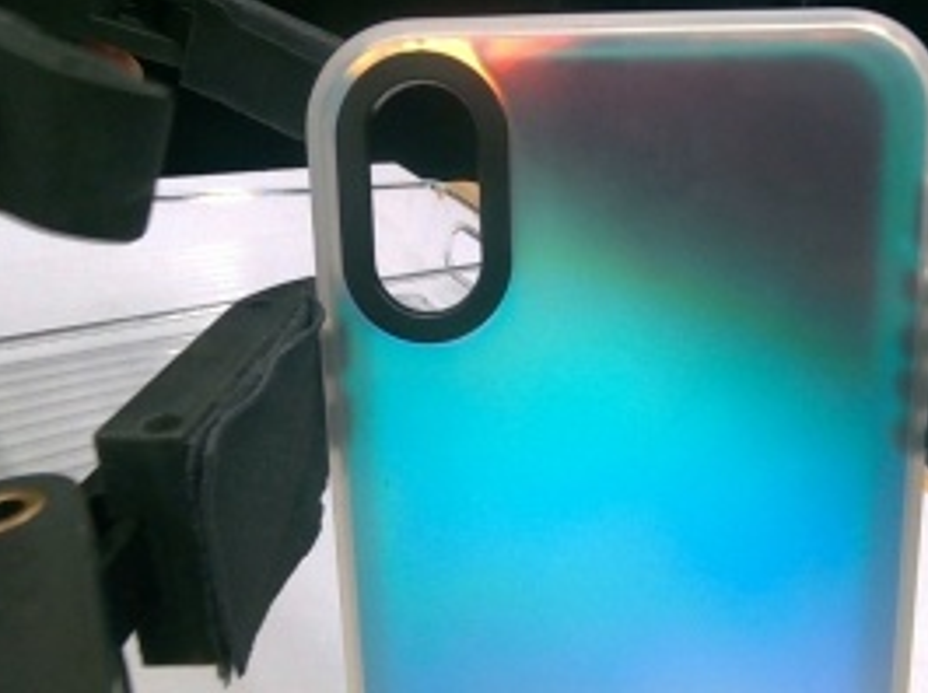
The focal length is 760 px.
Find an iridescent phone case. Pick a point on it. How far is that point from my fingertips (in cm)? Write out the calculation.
Where the fingertips would meet: at (615, 317), depth ≈ 11.2 cm
Iridescent phone case: at (625, 460), depth ≈ 8.2 cm
Forward = object depth - fingertip depth = 8.2 - 11.2 = -3.0 cm
Right of the fingertips ≈ -0.1 cm
Down from the fingertips ≈ 1.4 cm
Total distance = √(forward² + right² + down²) = √((-3.0)² + (-0.1)² + 1.4²) = 3.3 cm
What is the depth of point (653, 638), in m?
0.086
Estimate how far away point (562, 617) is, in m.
0.086
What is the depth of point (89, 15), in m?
0.158
